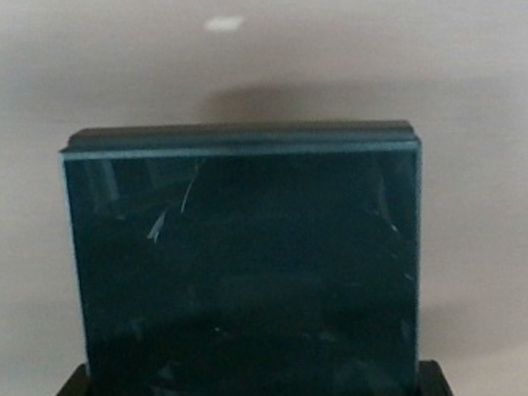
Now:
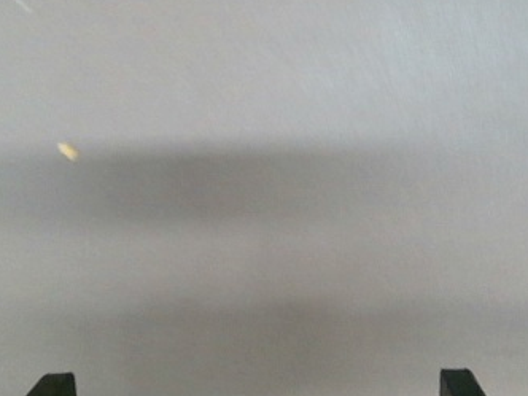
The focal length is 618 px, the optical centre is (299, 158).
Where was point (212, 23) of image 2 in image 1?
out of view
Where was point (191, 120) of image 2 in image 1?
out of view
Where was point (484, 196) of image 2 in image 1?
out of view
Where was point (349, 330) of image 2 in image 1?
out of view
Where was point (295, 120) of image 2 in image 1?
out of view
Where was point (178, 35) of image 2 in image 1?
out of view
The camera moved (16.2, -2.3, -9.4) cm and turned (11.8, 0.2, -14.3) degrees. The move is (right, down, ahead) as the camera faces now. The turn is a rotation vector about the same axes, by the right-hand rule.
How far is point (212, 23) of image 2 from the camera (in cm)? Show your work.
In image 1: out of view, so can't triangulate
Estimated depth ≈ 24.2 cm
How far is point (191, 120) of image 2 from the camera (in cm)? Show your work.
In image 1: out of view, so can't triangulate
Estimated depth ≈ 24.5 cm
